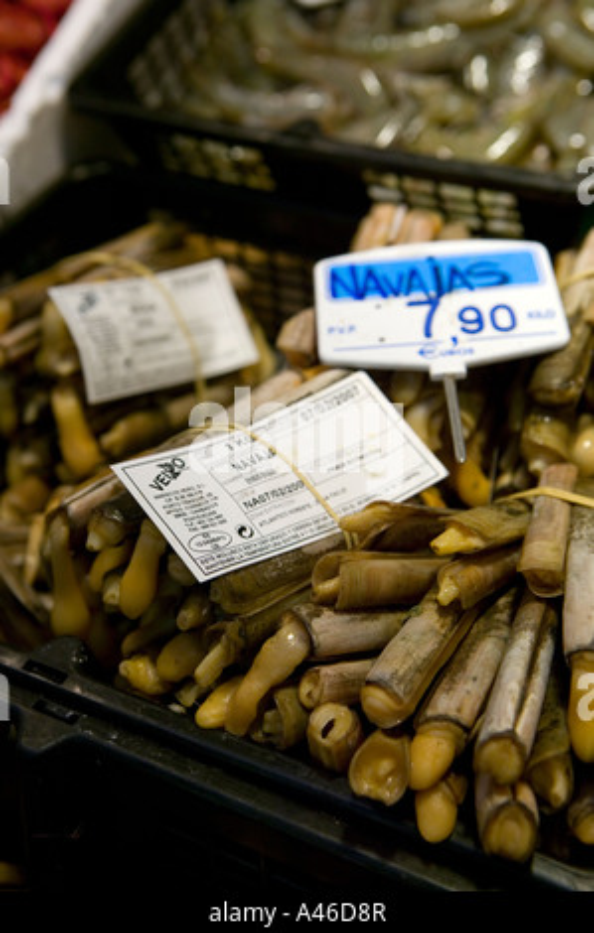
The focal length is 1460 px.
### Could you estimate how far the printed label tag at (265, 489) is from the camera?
About 51.4 centimetres.

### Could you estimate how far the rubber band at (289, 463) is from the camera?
About 52.2 centimetres.

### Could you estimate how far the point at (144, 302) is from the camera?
About 64.3 centimetres.

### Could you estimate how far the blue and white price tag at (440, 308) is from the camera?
About 56.4 centimetres.

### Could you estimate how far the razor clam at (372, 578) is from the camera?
About 48.4 centimetres.

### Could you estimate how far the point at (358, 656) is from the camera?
About 48.8 centimetres.

